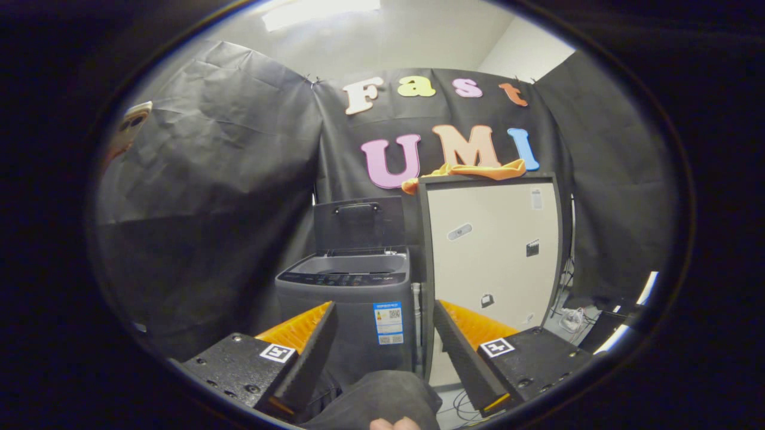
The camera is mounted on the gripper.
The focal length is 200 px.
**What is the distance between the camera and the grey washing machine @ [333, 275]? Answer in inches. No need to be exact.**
About 19 in.

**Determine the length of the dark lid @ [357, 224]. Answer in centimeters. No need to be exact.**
About 33 cm.

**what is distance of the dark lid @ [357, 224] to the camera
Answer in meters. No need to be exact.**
About 0.69 m.

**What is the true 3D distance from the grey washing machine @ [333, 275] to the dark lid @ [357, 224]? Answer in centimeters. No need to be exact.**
About 27 cm.

